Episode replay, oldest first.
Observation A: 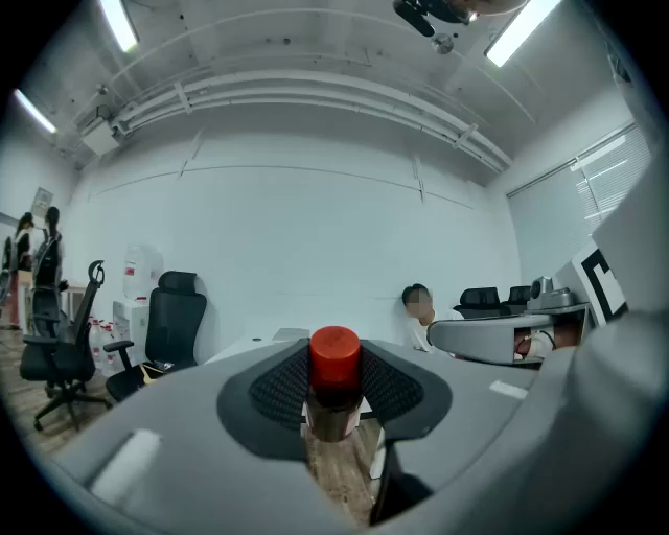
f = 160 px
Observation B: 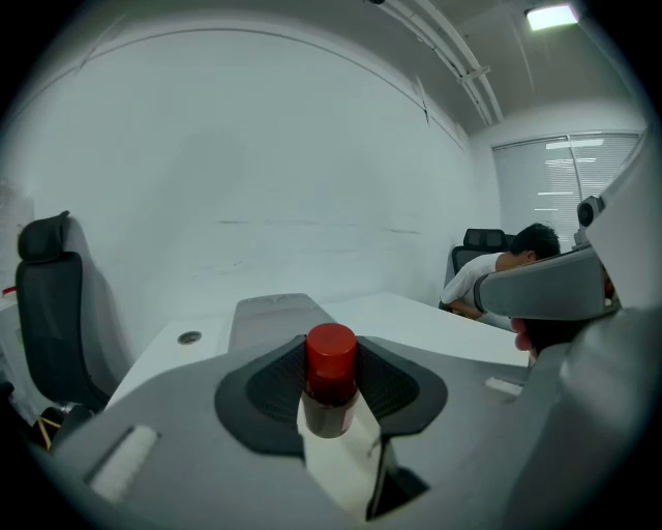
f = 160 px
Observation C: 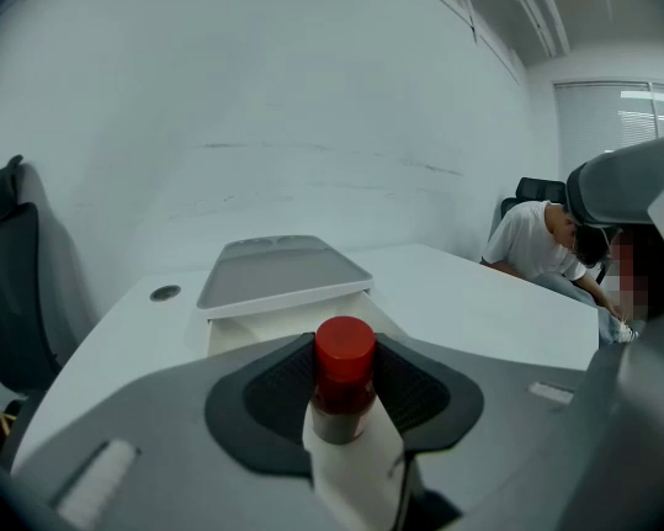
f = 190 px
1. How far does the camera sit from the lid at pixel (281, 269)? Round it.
Roughly 10 inches.
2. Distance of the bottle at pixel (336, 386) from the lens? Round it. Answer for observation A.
Roughly 3 inches.
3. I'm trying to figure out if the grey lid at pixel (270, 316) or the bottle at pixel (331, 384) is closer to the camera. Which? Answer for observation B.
The bottle.
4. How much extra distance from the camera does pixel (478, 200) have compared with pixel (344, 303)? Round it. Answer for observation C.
Roughly 24 inches.
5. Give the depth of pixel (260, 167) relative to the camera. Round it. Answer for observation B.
Roughly 18 inches.
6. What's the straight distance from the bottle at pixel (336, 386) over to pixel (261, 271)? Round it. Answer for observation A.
Roughly 45 inches.
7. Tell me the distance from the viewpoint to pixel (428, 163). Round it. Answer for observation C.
Roughly 24 inches.
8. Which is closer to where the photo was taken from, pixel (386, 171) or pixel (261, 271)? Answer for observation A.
Pixel (261, 271).
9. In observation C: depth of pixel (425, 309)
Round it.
Roughly 12 inches.
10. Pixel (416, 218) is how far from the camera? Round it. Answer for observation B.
Roughly 34 inches.
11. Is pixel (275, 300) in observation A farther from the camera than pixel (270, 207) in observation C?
Yes.
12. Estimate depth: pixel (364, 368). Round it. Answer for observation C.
Roughly 3 inches.
